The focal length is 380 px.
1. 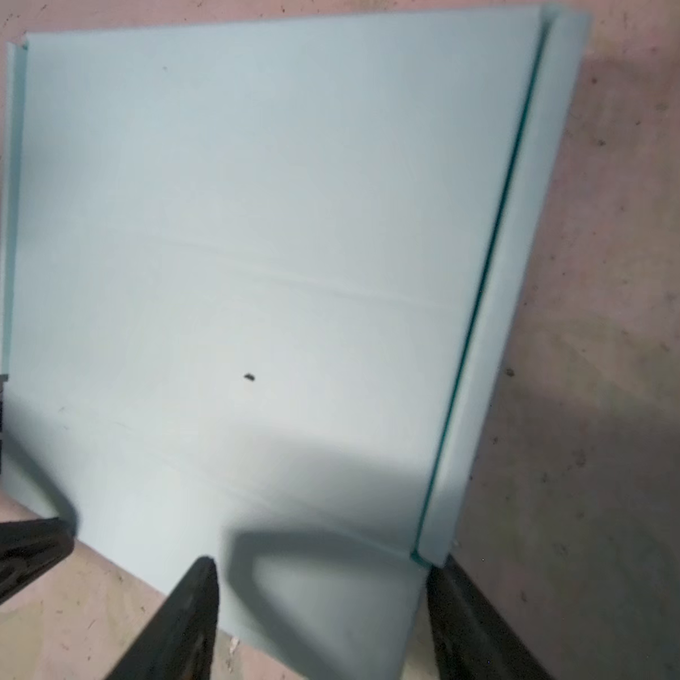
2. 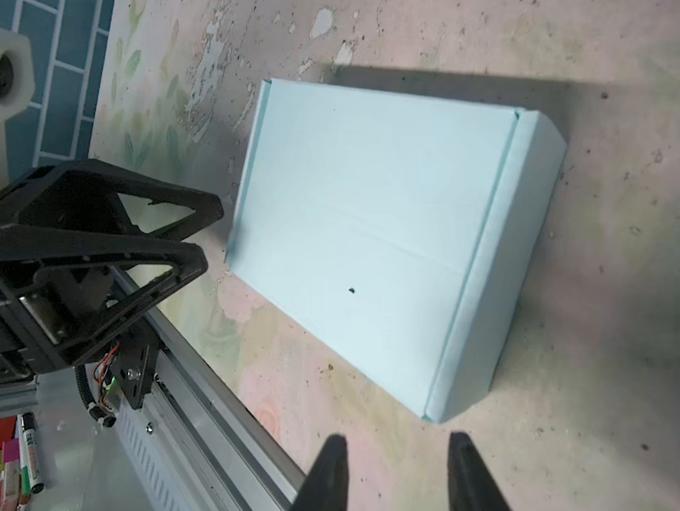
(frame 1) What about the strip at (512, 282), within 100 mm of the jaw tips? yes
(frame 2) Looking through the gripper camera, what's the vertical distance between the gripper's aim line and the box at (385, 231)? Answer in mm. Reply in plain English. 21 mm up in the tool frame.
